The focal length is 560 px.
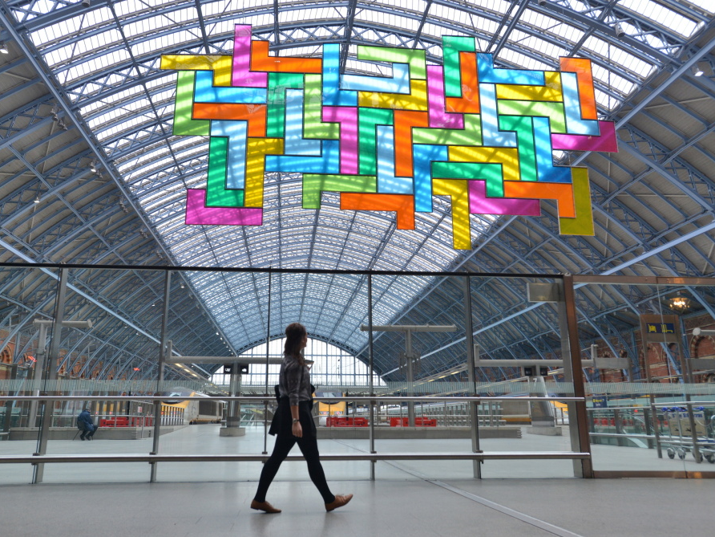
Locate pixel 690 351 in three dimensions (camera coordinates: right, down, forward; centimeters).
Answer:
(508, 127, 853)

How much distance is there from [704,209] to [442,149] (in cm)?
1861

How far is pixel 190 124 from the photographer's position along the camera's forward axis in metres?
10.3

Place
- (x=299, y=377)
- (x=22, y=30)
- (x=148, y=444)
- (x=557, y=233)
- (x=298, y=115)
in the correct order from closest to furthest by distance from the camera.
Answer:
(x=299, y=377) < (x=148, y=444) < (x=298, y=115) < (x=22, y=30) < (x=557, y=233)

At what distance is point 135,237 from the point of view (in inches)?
1311

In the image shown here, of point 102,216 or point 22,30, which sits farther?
point 102,216

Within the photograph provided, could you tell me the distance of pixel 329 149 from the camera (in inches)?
412

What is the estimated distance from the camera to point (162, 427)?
23.9 feet

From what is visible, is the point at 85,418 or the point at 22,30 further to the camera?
the point at 22,30

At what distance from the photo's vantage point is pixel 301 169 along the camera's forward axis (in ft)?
34.0

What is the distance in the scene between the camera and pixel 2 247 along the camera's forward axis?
27522 millimetres

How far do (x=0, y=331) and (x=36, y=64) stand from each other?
626 inches

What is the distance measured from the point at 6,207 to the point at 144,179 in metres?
6.41

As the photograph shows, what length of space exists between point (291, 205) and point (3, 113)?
17.1 meters

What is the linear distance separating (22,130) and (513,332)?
2070 cm

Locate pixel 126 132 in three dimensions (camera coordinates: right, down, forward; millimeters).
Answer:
(-10463, -6165, 25467)

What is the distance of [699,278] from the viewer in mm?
8556

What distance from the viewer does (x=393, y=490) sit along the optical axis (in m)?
6.38

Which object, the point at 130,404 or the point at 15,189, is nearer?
the point at 130,404

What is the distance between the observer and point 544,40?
72.1ft

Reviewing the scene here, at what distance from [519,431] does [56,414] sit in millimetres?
6022

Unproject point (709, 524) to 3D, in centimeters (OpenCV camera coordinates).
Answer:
(281, 204, 447)

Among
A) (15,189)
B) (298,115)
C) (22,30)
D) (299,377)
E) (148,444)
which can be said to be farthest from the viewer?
(15,189)
